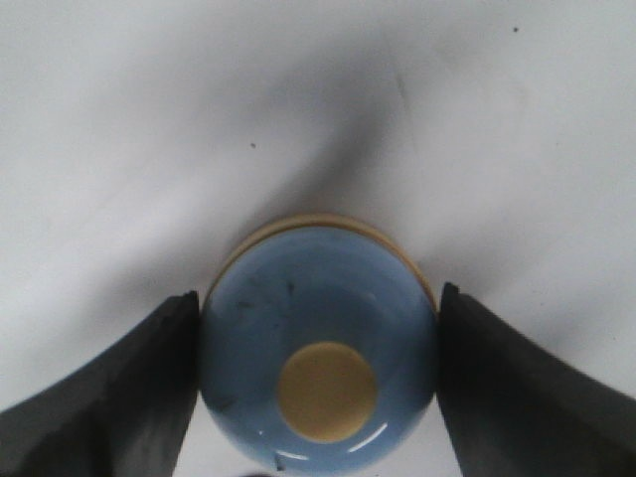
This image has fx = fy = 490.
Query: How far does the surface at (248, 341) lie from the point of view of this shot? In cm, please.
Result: Approx. 10.0 centimeters.
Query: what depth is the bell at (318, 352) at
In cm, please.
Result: Approx. 9.7 centimeters.
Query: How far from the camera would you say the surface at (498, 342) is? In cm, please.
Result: Approx. 9.0 centimeters.
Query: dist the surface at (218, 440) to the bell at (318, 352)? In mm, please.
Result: Approx. 63 millimeters.
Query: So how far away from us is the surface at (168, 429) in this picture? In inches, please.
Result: Approx. 3.8 inches.
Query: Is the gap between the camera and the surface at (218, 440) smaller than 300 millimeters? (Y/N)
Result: Y.
